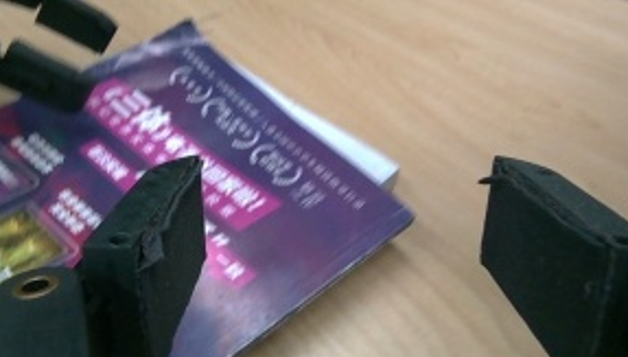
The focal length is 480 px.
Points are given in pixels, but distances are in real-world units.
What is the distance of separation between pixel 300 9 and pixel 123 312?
346mm

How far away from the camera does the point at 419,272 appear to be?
0.214 m

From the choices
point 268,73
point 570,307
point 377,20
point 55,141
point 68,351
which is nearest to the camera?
point 68,351

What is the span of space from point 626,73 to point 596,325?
0.320 metres

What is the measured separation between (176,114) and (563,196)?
0.202 metres

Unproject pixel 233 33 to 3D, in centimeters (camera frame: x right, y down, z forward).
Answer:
(-6.1, -10.9, 35.2)

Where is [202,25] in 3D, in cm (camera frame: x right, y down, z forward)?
(-8.6, -11.9, 36.0)

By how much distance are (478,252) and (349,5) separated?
0.803 feet

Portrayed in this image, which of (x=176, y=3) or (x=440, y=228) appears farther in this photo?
(x=176, y=3)

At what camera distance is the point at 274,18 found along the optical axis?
0.368 meters

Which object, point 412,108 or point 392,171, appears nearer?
point 392,171

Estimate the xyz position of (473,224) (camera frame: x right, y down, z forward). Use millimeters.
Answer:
(77, 22, 233)

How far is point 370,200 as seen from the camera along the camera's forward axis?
0.691 feet

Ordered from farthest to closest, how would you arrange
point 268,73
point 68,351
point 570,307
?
point 268,73, point 570,307, point 68,351

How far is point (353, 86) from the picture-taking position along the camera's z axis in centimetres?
30.8

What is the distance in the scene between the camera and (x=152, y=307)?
0.237ft

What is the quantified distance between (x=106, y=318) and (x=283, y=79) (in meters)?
0.258

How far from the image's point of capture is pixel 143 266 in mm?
69

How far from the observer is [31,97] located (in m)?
0.217

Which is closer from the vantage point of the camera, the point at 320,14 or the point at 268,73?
the point at 268,73

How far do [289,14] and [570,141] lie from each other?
0.223 m

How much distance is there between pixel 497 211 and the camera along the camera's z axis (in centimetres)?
9.6

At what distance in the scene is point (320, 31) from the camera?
355mm
